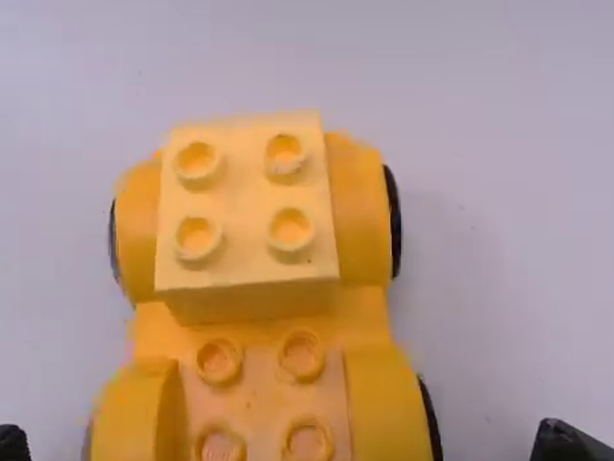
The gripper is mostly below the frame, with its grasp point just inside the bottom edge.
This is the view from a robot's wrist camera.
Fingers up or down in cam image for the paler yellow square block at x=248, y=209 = up
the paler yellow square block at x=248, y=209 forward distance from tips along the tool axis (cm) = 2
